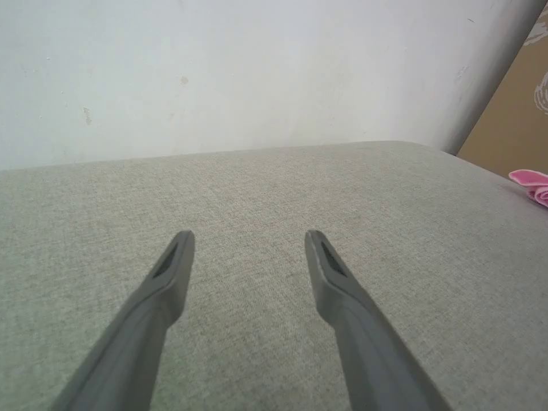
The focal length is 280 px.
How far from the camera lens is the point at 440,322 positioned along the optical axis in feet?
0.50

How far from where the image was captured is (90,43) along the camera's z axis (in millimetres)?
293

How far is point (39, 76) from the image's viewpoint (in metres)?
0.29

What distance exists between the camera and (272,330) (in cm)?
12.9

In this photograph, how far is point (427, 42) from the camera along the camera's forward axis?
23.09 inches

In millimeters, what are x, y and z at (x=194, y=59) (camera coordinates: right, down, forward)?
(-107, -196, 368)

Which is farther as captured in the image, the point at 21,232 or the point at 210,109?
the point at 210,109

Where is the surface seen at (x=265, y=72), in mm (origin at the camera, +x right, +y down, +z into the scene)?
(-14, -209, 439)

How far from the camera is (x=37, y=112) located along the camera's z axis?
30.3 cm

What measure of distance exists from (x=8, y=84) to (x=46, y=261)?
264mm

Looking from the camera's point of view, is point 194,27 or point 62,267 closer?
point 62,267

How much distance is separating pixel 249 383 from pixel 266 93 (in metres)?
0.43

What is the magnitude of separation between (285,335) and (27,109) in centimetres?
37.1

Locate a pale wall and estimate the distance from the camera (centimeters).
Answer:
(181, 74), 37.0 centimeters

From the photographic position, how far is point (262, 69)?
0.43 meters

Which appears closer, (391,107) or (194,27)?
(194,27)

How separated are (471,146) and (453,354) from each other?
0.84 meters

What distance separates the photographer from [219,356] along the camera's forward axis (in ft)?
0.38
